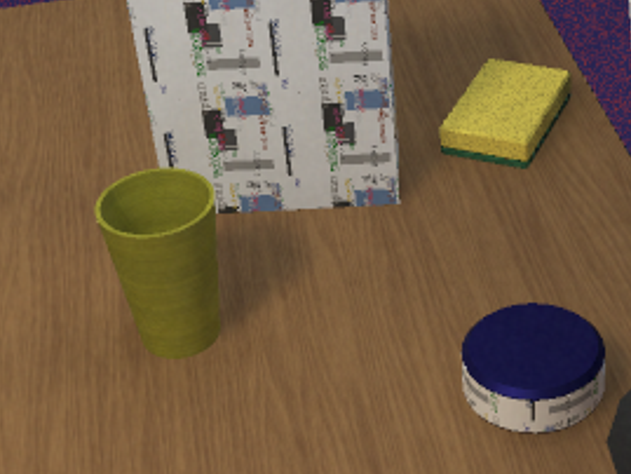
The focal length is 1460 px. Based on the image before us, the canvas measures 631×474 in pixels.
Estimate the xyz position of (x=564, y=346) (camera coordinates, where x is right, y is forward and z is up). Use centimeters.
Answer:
(14.6, 85.3, -6.4)

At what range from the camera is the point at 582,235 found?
0.99m

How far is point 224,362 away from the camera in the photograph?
925mm

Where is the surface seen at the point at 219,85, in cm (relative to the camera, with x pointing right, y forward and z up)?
(-6.4, 98.9, 10.2)

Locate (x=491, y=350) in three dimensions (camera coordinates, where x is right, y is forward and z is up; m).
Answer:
(0.104, 0.856, -0.067)

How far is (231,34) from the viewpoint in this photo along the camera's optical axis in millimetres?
964

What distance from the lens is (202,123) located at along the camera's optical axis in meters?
1.01

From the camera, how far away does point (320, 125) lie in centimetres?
100.4

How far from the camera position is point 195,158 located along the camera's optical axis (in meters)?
1.02

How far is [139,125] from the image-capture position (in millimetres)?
1160

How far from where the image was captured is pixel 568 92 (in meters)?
1.12

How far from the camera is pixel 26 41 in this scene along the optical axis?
1287 mm
